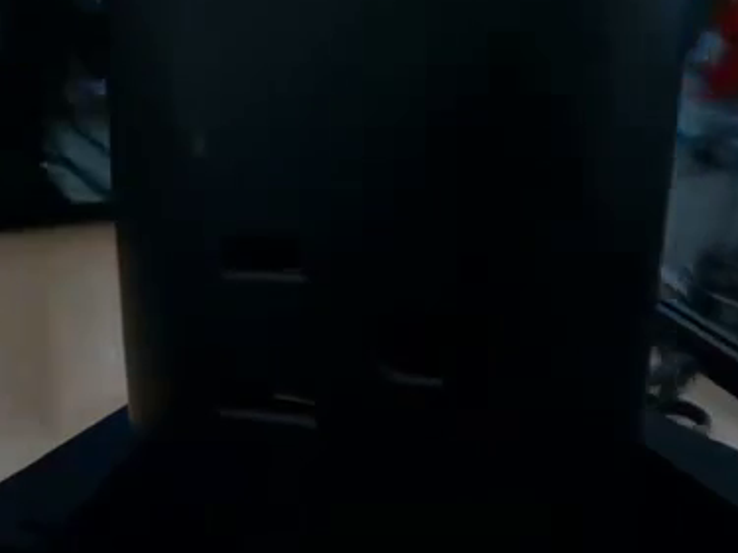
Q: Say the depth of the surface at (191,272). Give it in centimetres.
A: 6.5 cm
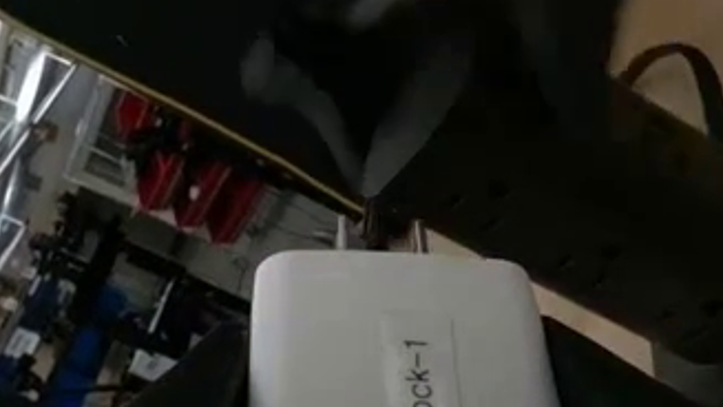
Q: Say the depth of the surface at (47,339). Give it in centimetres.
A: 344.8 cm
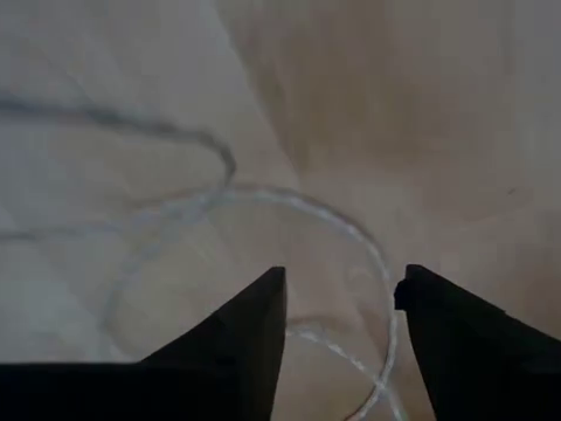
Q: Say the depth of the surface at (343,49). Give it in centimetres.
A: 13.5 cm
